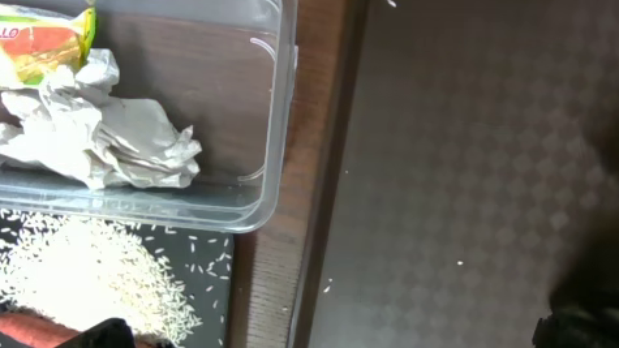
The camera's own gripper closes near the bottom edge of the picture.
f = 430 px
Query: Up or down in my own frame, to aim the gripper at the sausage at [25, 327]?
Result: down
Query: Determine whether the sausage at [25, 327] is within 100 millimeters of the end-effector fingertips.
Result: no
